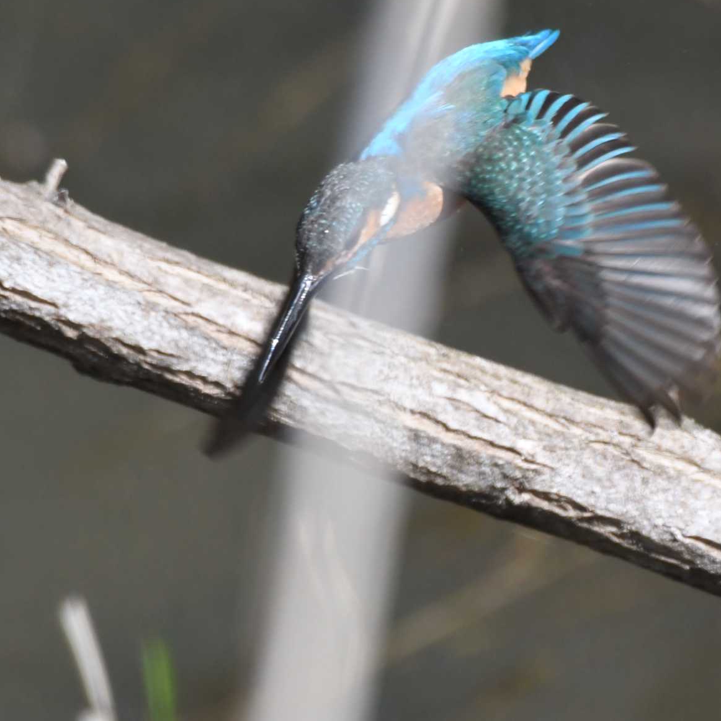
Determine whether the kingfisher @ (537, 217) is wider than 20cm.
=> nope
From where this photo was taken, how far away is the kingfisher @ (537, 217)?
=> Estimated at 44.4cm.
